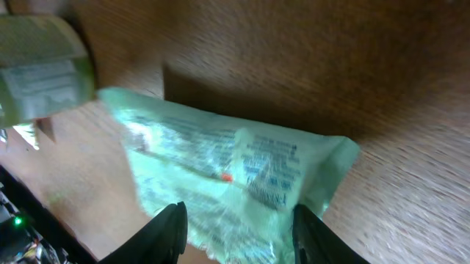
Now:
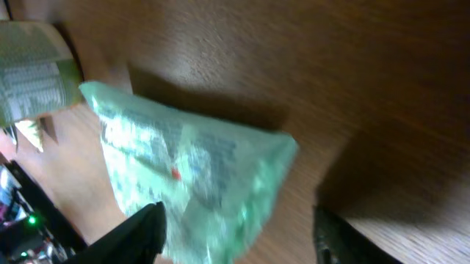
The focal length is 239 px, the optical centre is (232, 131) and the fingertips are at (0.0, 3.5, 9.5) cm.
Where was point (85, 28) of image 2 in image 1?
[104, 25]
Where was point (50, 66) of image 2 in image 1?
[65, 63]
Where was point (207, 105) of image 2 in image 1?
[245, 107]
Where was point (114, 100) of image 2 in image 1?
[148, 107]
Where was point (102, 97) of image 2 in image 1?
[132, 104]
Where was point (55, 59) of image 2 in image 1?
[70, 56]
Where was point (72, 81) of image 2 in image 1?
[87, 79]
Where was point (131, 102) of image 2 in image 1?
[169, 108]
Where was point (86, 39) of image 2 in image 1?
[104, 35]
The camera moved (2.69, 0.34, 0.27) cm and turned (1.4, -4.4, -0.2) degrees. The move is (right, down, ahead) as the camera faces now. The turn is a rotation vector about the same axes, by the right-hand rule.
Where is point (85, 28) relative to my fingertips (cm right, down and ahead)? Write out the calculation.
Match in image 1: (104, 25)
Lens distortion: small
Corrected for the turn = (104, 25) rotated by (-1.4, 4.4, 0.2) degrees = (128, 35)
Parallax in x = 128 − 85 = 43 px
Pixels from centre = 128 − 232 = -104 px
Depth = (focal length × move right − pixels from centre × move ahead) ÷ parallax = (239 × 2.69 − (-104) × 0.27) ÷ 43 = (642.91 − (-28.08)) ÷ 43 = 670.99 ÷ 43 = 15.6 cm
Right of the camera = (x − centre x) × depth ÷ focal length = (85 − 232) × 15.6 ÷ 239 = -9.6 cm
Down from the camera = (y − centre y) × depth ÷ focal length = (28 − 131) × 15.6 ÷ 239 = -6.7 cm
From the fingertips = (right, down, depth) − fingertips = (-9.6, -6.7, 15.6) − (0.0, 3.5, 9.5) = (-9.6, -10.2, 6.1) cm
Between the fingers? no
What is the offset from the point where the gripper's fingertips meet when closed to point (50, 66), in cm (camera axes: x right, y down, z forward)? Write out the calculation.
Match in image 1: (65, 63)
Lens distortion: small
Corrected for the turn = (65, 63) rotated by (-1.4, 4.4, 0.2) degrees = (92, 72)
Parallax in x = 92 − 50 = 42 px
Pixels from centre = 92 − 232 = -140 px
Depth = (focal length × move right − pixels from centre × move ahead) ÷ parallax = (239 × 2.69 − (-140) × 0.27) ÷ 42 = (642.91 − (-37.8)) ÷ 42 = 680.71 ÷ 42 = 16.2 cm
Right of the camera ≈ -12.5 cm
Down from the camera ≈ -4.5 cm
From the fingertips = (right, down, depth) − fingertips = (-12.5, -4.5, 16.2) − (0.0, 3.5, 9.5) = (-12.5, -8.0, 6.7) cm
Between the fingers? no
